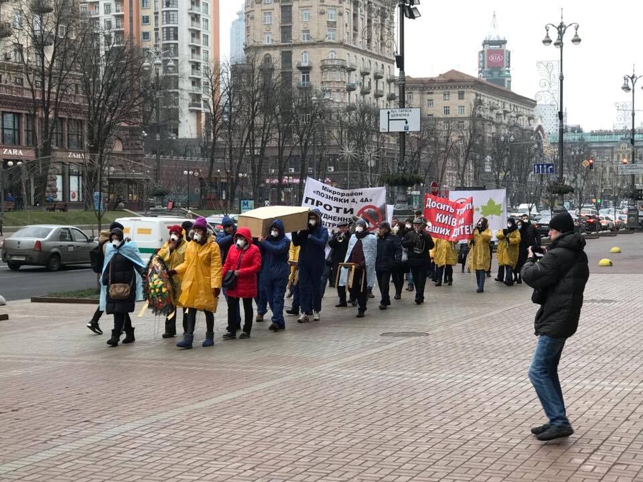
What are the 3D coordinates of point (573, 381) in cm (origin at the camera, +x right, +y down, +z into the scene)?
(260, 145, 1059)

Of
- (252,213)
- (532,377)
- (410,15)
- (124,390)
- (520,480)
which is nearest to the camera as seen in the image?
(520,480)

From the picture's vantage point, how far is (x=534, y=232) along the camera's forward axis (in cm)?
2475

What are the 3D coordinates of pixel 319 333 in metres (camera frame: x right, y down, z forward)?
(-0.02, 1.37, 15.12)

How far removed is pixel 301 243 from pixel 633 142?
189 feet

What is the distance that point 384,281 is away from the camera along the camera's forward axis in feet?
61.1

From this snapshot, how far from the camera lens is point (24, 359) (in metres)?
12.9

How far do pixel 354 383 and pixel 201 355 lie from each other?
3108 millimetres

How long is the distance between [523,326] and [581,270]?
7.86 m

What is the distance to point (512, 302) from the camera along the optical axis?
1973cm

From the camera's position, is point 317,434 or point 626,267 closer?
point 317,434

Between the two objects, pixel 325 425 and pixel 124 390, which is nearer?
pixel 325 425

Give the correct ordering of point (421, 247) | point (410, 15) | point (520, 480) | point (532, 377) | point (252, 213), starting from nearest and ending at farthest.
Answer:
point (520, 480) → point (532, 377) → point (252, 213) → point (421, 247) → point (410, 15)

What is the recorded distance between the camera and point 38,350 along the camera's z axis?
45.0ft

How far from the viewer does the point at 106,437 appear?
27.0 ft

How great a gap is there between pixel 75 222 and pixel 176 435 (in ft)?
158

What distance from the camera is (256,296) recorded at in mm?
15055

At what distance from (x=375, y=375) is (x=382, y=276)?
25.1 feet

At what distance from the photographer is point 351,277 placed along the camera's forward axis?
17.6 m

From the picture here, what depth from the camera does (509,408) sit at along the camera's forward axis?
9.24 metres

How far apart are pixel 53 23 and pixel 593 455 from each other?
198 ft

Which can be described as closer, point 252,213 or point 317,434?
point 317,434

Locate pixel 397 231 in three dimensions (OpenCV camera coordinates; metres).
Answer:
(1.61, -0.19, 21.64)
